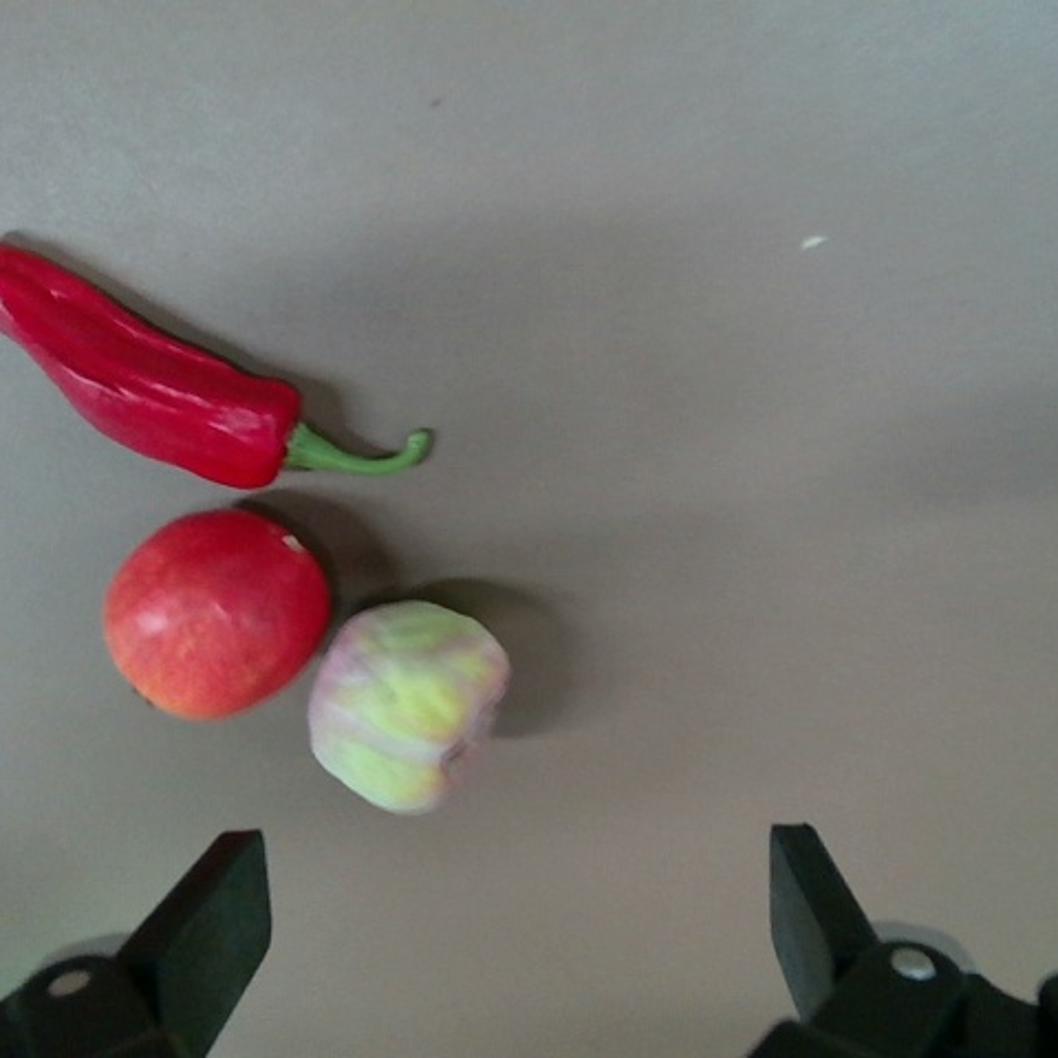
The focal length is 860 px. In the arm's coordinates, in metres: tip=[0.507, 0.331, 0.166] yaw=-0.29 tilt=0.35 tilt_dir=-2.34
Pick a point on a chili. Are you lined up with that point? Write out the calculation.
Chili: at (206, 417)
Spot straight below the gripper: (619, 502)
Offset right in the image ≈ -0.140 m
Offset up in the image ≈ 0.038 m
Image right, in the arm's axes = (cos(yaw), sin(yaw)) = (cos(-0.29), sin(-0.29)) = (0.958, -0.286)
Image up, in the arm's axes = (-sin(yaw), cos(yaw)) = (0.286, 0.958)
Move = offset right × image right + offset up × image up = -0.140 × (0.958, -0.286) + 0.038 × (0.286, 0.958) = (-0.123, 0.076) m
Goal = tip + move = (0.507, 0.331) + (-0.123, 0.076) = (0.384, 0.407) m
Distance to move = √((-0.123)² + 0.076²) = 0.145 m
Lined up (within 0.02 m)? 0.145 ≥ 0.02, so no
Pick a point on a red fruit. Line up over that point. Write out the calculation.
Red fruit: at (221, 605)
Spot straight below the gripper: (619, 502)
Offset right in the image ≈ -0.130 m
Offset up in the image ≈ -0.020 m
Image right, in the arm's axes = (cos(yaw), sin(yaw)) = (cos(-0.29), sin(-0.29)) = (0.958, -0.286)
Image up, in the arm's axes = (-sin(yaw), cos(yaw)) = (0.286, 0.958)
Move = offset right × image right + offset up × image up = -0.130 × (0.958, -0.286) + (-0.020) × (0.286, 0.958) = (-0.130, 0.018) m
Goal = tip + move = (0.507, 0.331) + (-0.130, 0.018) = (0.377, 0.349) m
Distance to move = √((-0.130)² + 0.018²) = 0.131 m
Lined up already (within 0.02 m)? 0.131 ≥ 0.02, so no
